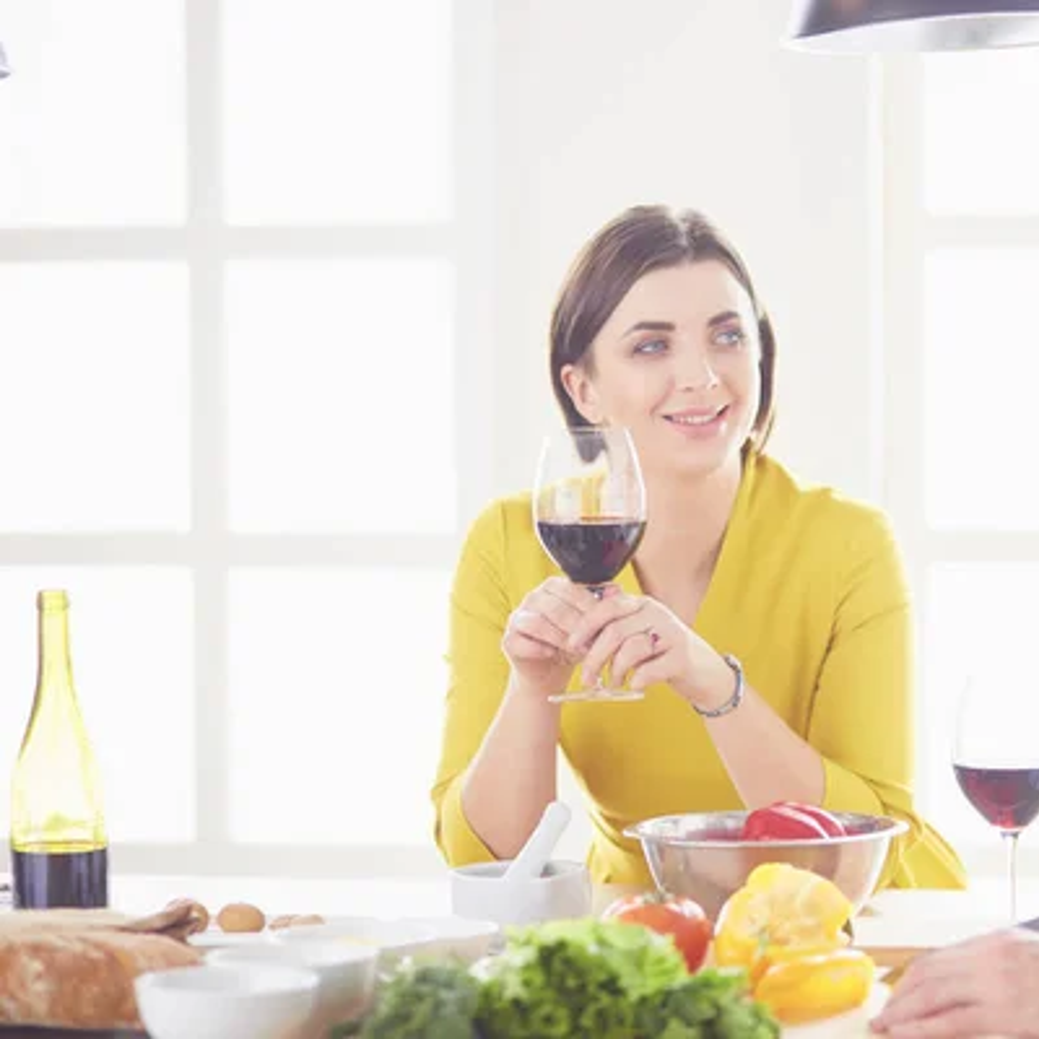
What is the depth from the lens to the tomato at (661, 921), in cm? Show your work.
Edges: (614, 903), (705, 962)
True size parallel to the image plane ≈ 8.1 cm
Size in the image = √((705 - 614)² + (962 - 903)²) = 108 px
Focal length ≈ 3520 px
Distance = focal length · true size / size in the image = 3520 · 8.1 / 108 = 264.0 cm
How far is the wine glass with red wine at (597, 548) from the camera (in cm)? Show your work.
Edges: (588, 425), (595, 701)
True size parallel to the image plane ≈ 22.9 cm
Size in the image = √((595 - 588)² + (701 - 425)²) = 276 px
Distance = focal length · true size / size in the image = 3520 · 22.9 / 276 = 292.1 cm
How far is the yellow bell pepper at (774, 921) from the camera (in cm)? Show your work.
Edges: (717, 919), (851, 918)
True size parallel to the image plane ≈ 10.0 cm
Size in the image = √((851 - 717)² + (919 - 918)²) = 134 px
Distance = focal length · true size / size in the image = 3520 · 10.0 / 134 = 262.7 cm
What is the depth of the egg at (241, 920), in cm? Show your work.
Edges: (215, 918), (266, 918)
True size parallel to the image plane ≈ 4.0 cm
Size in the image = 266 - 215 = 51 px
Distance = focal length · true size / size in the image = 3520 · 4.0 / 51 = 276.1 cm
